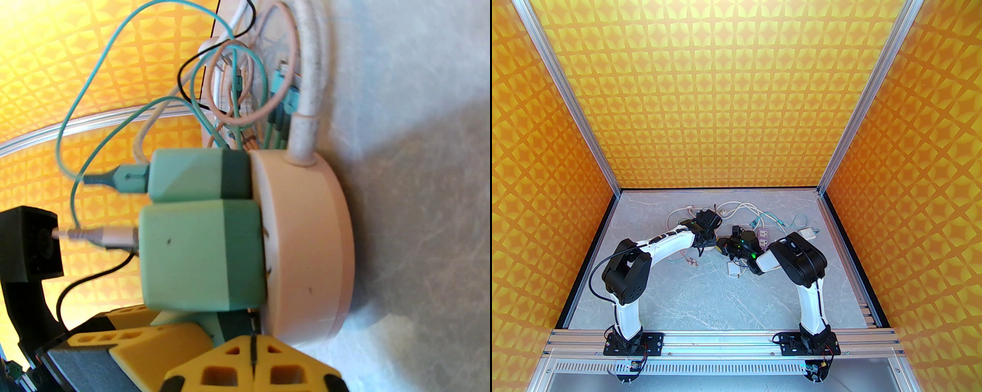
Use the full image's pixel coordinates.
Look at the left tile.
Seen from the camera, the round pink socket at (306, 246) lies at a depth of 8.0 cm.
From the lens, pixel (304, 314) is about 8.1 cm away.
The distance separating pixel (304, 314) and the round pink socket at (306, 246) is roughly 2.4 cm.
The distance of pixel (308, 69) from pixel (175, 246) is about 8.4 cm.
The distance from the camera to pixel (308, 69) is 8.6 cm.
